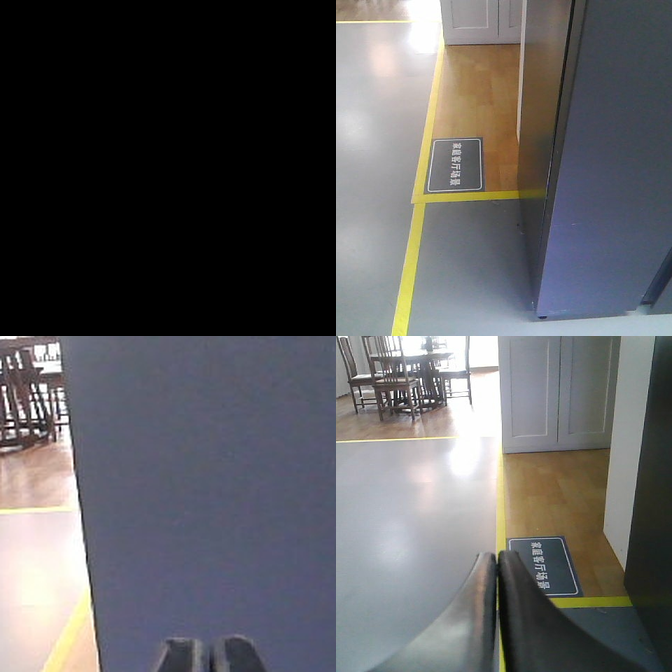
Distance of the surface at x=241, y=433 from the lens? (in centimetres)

48.5

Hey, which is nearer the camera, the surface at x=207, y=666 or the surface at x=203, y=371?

surface at x=207, y=666

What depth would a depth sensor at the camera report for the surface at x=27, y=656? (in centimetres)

227.2

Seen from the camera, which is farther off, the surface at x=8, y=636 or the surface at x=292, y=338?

surface at x=8, y=636

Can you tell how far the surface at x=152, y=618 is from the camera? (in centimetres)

53.0

